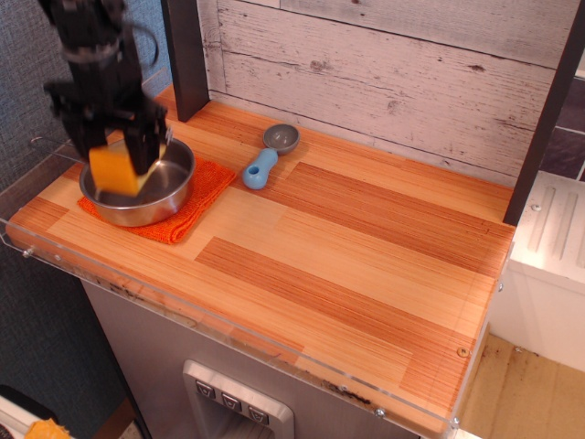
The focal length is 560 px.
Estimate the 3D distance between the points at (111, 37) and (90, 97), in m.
0.047
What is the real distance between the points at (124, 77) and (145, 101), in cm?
2.3
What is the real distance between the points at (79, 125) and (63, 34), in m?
0.083
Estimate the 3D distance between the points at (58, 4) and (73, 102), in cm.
9.2
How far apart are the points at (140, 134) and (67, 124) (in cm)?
6.6
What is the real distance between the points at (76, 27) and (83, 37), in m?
0.008
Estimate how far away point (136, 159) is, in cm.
43.5
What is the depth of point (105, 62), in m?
0.388
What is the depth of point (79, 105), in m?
0.436
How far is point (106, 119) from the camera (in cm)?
42.9
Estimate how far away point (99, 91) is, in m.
0.400
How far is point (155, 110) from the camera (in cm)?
40.7
